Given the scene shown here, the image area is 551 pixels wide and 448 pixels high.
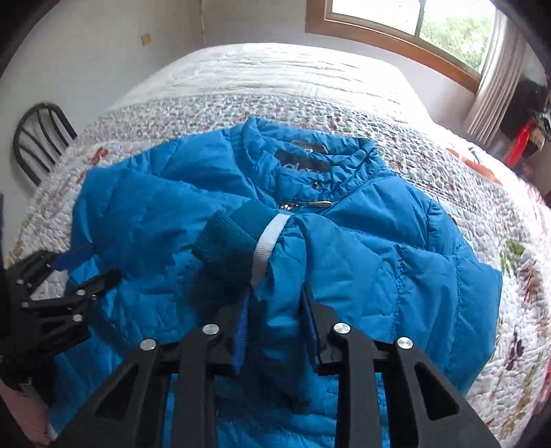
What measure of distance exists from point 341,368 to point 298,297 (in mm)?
51

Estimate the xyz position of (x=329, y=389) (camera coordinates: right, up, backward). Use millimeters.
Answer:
(35, -100, -108)

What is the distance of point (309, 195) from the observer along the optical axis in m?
0.210

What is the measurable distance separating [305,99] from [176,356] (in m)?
0.411

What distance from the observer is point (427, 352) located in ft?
0.388

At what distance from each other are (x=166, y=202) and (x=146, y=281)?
0.232 ft

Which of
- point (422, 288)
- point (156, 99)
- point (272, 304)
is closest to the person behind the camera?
point (272, 304)

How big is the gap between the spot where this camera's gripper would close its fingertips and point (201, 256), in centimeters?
5.4

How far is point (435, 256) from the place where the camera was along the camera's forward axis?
0.507ft

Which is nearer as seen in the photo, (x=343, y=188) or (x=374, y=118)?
(x=343, y=188)

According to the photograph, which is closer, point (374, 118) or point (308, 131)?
point (308, 131)

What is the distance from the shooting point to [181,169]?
0.223 metres

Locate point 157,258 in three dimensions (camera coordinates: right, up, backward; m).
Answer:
(-0.093, -0.019, -0.149)

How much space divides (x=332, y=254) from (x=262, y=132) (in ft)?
0.667

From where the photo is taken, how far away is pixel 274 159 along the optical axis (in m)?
0.230

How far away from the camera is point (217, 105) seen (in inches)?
13.19

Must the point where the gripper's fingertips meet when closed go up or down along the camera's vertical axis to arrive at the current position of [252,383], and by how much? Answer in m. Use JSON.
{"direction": "down", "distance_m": 0.062}

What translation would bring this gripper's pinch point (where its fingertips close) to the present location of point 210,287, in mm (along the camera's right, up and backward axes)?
(-47, 0, -12)

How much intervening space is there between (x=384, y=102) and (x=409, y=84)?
319 millimetres

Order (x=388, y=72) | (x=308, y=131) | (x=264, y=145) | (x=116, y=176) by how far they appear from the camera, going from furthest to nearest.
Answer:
(x=388, y=72) → (x=308, y=131) → (x=264, y=145) → (x=116, y=176)

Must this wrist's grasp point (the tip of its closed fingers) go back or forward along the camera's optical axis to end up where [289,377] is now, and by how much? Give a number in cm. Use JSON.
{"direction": "back", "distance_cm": 2.8}

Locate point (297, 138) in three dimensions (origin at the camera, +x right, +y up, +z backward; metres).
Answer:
(0.028, 0.126, -0.255)

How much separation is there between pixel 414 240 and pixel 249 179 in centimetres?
18.4

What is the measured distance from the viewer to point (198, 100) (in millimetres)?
357

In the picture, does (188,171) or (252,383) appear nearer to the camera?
(252,383)

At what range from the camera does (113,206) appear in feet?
0.542

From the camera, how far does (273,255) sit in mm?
115
